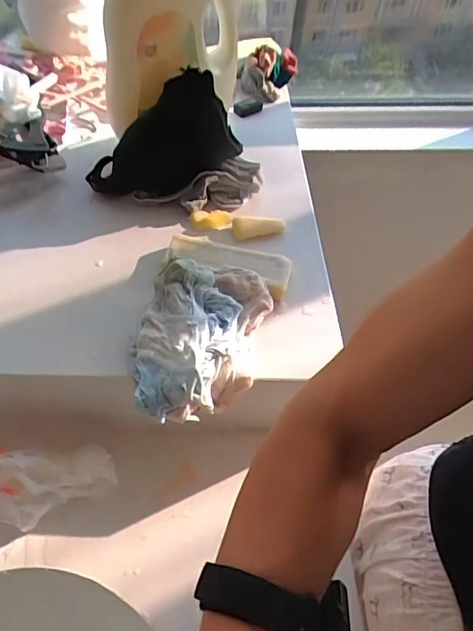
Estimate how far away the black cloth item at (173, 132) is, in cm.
56.8
